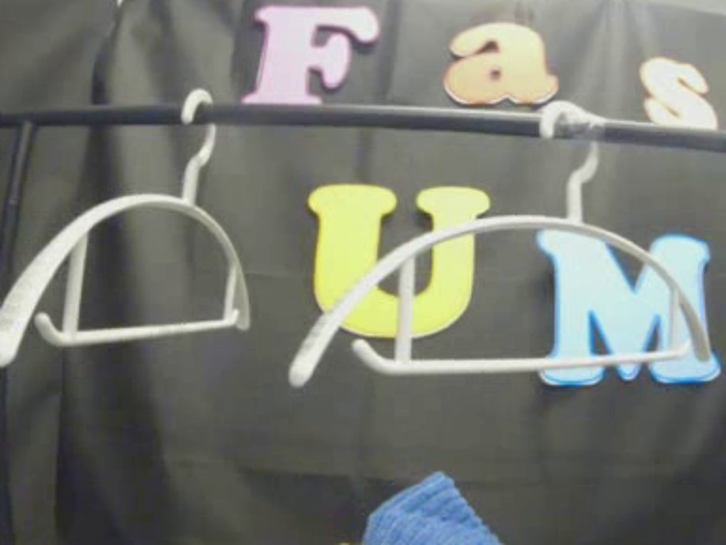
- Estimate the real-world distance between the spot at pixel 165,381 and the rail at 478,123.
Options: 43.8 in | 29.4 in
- 29.4 in
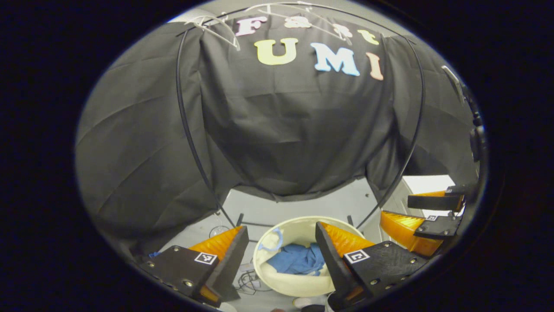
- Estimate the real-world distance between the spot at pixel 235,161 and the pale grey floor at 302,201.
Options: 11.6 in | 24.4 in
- 24.4 in
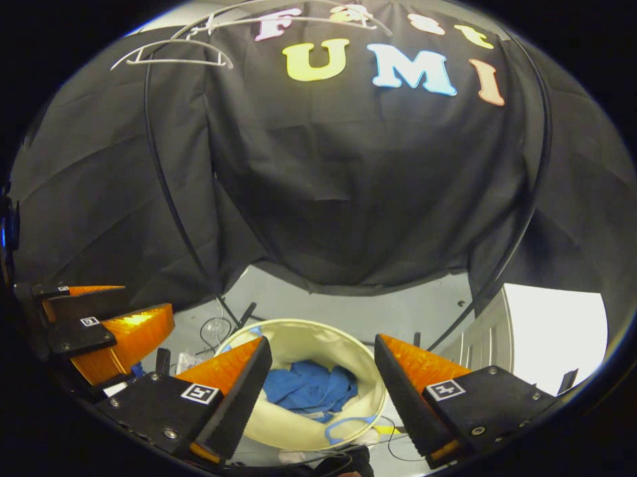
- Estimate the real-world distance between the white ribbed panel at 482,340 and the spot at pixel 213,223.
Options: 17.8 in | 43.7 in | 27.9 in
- 43.7 in
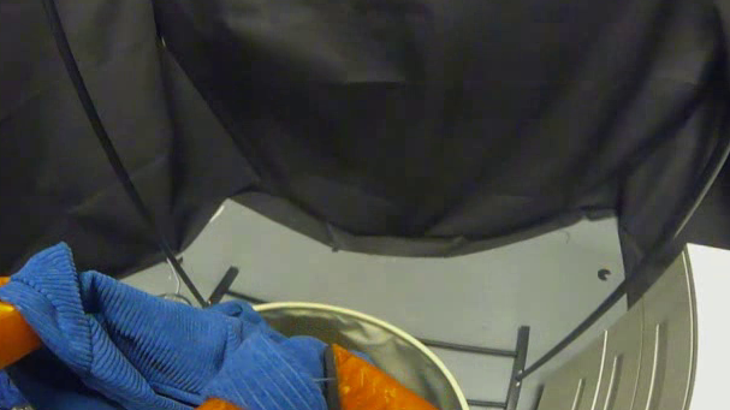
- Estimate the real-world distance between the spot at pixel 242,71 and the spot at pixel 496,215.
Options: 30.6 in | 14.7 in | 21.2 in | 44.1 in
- 30.6 in
